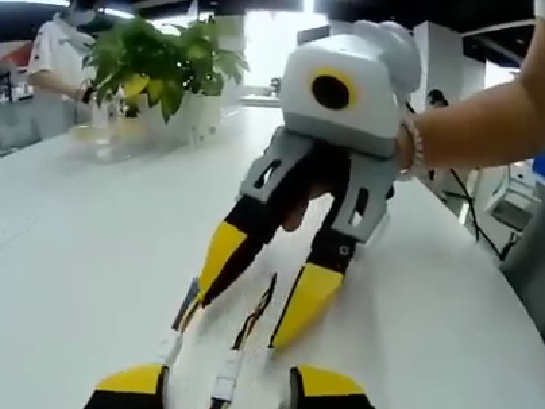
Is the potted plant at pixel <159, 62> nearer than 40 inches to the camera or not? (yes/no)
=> yes
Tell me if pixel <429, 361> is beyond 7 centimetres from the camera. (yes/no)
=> yes
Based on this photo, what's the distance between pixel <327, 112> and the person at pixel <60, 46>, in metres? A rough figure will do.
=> Around 1.45 metres.
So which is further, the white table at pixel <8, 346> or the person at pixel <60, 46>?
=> The person, it's more distant.
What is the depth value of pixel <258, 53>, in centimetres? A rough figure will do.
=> Estimated at 469 centimetres.
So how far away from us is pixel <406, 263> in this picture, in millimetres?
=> The depth is 252 millimetres.
